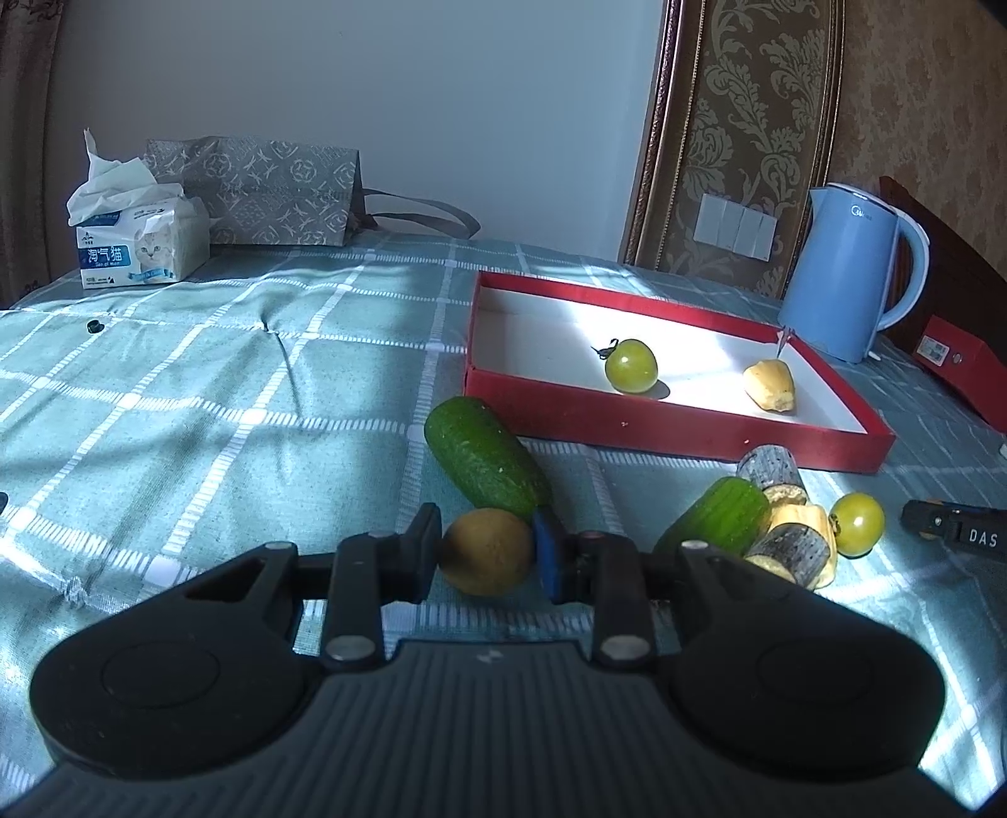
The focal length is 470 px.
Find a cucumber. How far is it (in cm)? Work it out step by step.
Location: (480, 455)
Edge pixels: (457, 486), (515, 437)
Span in the image = sqrt((515 - 457)^2 + (486 - 437)^2) = 76 px
Physical span ≈ 3.1 cm
Distance from the camera = focal length * physical span / span in the image = 470 * 3.1 / 76 = 19.2 cm
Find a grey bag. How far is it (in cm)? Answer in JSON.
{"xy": [264, 191], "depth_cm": 46.4}
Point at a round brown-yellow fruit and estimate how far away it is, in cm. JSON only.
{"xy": [488, 552], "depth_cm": 12.9}
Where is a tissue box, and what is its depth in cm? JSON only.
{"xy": [155, 242], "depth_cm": 34.6}
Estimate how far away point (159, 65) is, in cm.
55.8
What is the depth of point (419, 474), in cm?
20.8
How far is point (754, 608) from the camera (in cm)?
6.4
